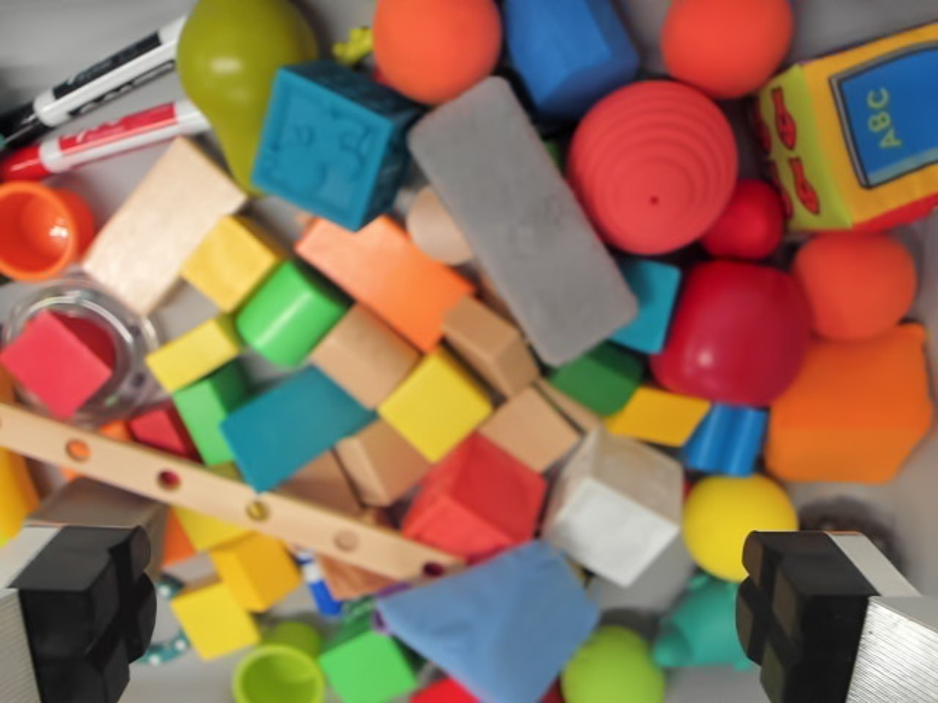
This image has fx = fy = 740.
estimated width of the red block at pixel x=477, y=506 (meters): 0.069
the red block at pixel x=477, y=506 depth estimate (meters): 0.394
